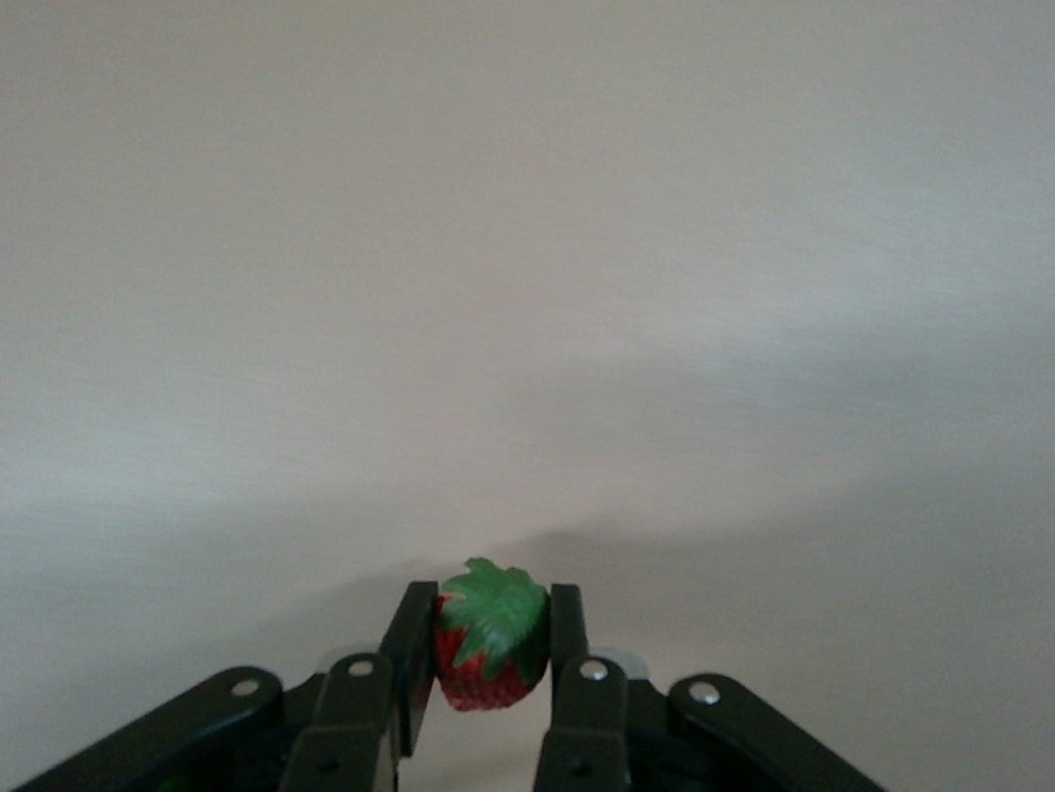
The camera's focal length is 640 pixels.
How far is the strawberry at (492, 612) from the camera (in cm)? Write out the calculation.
Real span ≈ 3.4 cm
Opposite edges: (492, 561), (492, 708)
Span in pixels = 708 − 561 = 147 px
Depth = focal length × real span ÷ span in pixels = 640 × 3.4 ÷ 147 = 14.8 cm
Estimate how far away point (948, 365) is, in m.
0.216
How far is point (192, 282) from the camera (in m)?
0.200
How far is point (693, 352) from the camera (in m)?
0.210
